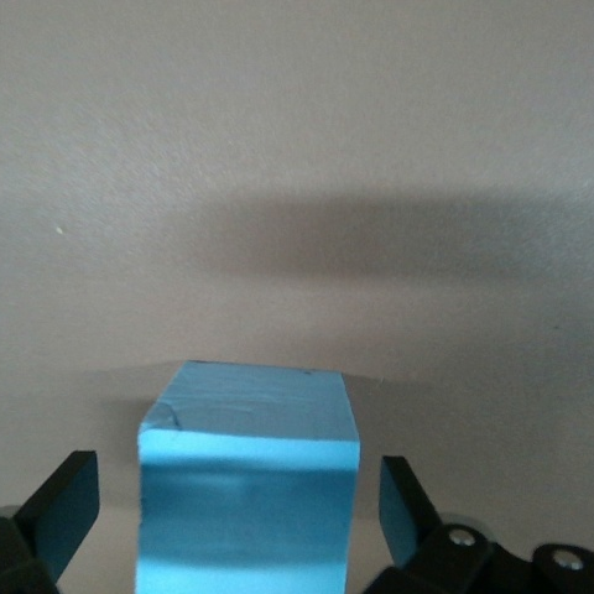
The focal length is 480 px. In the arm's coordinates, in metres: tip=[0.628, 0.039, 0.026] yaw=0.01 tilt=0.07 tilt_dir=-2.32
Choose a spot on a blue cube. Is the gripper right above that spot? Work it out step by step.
Blue cube: at (246, 488)
Where the gripper would land: (239, 483)
Error right in the picture ≈ 0.006 m
Error up in the picture ≈ 0.019 m
Picture right, in the arm's axes = (cos(yaw), sin(yaw)) = (cos(0.01), sin(0.01)) = (1.000, 0.010)
Picture up, in the arm's axes = (-sin(yaw), cos(yaw)) = (-0.010, 1.000)
Move = error right · picture right + error up · picture up = 0.006 · (1.000, 0.010) + 0.019 · (-0.010, 1.000) = (0.006, 0.019) m
New position = tip + move = (0.628, 0.039) + (0.006, 0.019) = (0.634, 0.058) m
Length of the move = √(0.006² + 0.019²) = 0.01992 m
Lined up (within 0.02 m)? 0.01992 < 0.02, so yes
